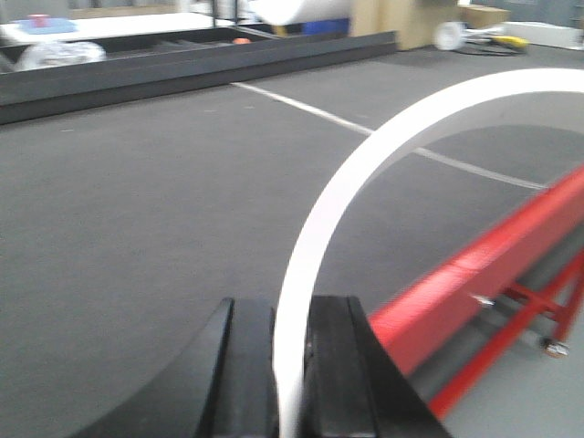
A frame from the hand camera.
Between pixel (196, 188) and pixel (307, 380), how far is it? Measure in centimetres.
about 66.8 centimetres
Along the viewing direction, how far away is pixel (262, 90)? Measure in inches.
about 49.3 inches
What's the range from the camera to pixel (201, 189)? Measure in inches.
about 29.1 inches
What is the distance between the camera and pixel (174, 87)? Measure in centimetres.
about 123.7 centimetres
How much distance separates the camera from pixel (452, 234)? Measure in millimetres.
about 630 millimetres
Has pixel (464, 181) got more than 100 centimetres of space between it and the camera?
no
